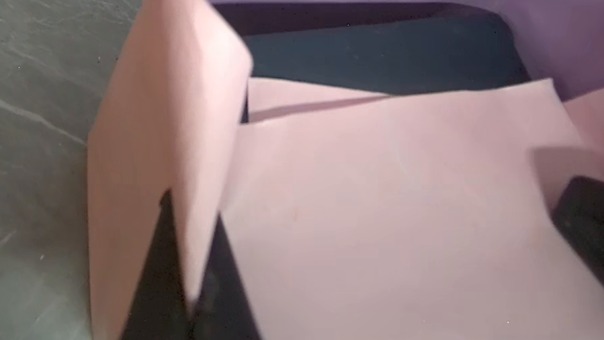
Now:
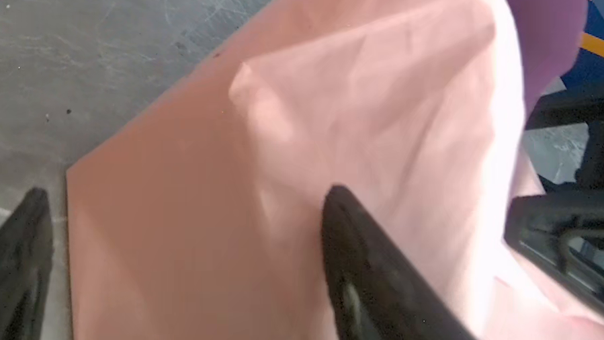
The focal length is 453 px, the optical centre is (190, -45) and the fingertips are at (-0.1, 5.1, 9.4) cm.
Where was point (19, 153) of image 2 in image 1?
[70, 82]
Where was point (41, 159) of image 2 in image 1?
[87, 92]
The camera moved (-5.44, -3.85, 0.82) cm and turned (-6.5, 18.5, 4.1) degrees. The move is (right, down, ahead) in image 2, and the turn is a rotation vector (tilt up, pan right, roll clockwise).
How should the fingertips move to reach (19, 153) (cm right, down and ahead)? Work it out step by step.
Match in image 1: (70, 82)
Lens distortion: small
Corrected for the turn = (70, 82) rotated by (6.5, -18.5, -4.1) degrees = (-92, 57)
Parallax in x = -92 − 19 = -111 px
Pixels from centre = -92 − 190 = -282 px
Depth = (focal length × move right − pixels from centre × move ahead) ÷ parallax = (453 × (-5.44) − (-282) × 0.82) ÷ (-111) = (-2464.32 − (-231.24)) ÷ (-111) = -2233.08 ÷ (-111) = 20.1 cm
Right of the camera ≈ -7.6 cm
Down from the camera ≈ 8.2 cm
From the fingertips = (right, down, depth) − fingertips = (-7.6, 8.2, 20.1) − (-0.1, 5.1, 9.4) = (-7.5, 3.1, 10.7) cm
Would closing now pinch that exact spot? no
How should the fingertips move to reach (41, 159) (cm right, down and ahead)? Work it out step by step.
Match in image 1: (87, 92)
Lens distortion: small
Corrected for the turn = (87, 92) rotated by (6.5, -18.5, -4.1) degrees = (-69, 65)
Parallax in x = -69 − 41 = -110 px
Pixels from centre = -69 − 190 = -259 px
Depth = (focal length × move right − pixels from centre × move ahead) ÷ parallax = (453 × (-5.44) − (-259) × 0.82) ÷ (-110) = (-2464.32 − (-212.38)) ÷ (-110) = -2251.94 ÷ (-110) = 20.5 cm
Right of the camera ≈ -6.7 cm
Down from the camera ≈ 8.6 cm
From the fingertips = (right, down, depth) − fingertips = (-6.7, 8.6, 20.5) − (-0.1, 5.1, 9.4) = (-6.6, 3.5, 11.1) cm
Would closing now pinch that exact spot? no
